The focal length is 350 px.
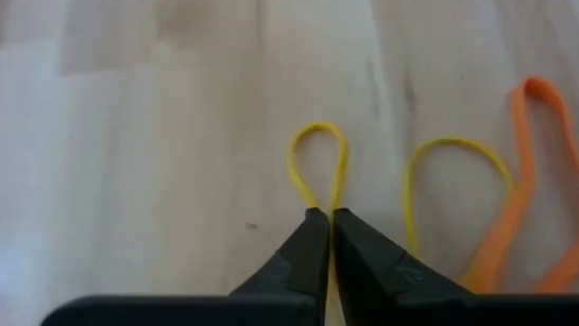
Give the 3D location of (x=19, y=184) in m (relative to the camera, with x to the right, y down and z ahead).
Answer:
(-0.103, 0.008, 0.133)

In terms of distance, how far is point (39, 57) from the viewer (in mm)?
149

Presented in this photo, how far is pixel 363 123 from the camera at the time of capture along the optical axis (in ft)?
0.391

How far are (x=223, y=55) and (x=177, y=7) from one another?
0.033 metres

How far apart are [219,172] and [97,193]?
4.7 cm

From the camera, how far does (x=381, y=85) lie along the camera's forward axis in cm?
12.2

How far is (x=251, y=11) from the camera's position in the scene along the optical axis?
14.0 cm

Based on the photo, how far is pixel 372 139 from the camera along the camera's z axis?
117mm

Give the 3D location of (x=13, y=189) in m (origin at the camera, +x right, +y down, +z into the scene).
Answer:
(-0.105, 0.010, 0.133)

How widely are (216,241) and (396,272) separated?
68 millimetres

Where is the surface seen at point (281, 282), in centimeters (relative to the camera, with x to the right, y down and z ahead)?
(-0.2, 2.2, 6.2)

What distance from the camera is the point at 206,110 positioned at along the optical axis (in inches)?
5.11

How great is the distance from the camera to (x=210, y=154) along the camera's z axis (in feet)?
0.409

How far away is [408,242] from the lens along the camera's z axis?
0.106m

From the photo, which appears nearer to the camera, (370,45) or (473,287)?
(473,287)

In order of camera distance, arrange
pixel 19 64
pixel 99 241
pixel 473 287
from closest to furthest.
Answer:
pixel 473 287 < pixel 99 241 < pixel 19 64

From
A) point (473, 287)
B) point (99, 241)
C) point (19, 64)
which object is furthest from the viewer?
point (19, 64)

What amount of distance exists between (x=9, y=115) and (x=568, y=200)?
20.7 cm

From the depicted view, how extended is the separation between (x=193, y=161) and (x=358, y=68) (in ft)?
0.226

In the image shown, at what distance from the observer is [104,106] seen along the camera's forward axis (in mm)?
137

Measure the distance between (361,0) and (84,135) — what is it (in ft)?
0.394
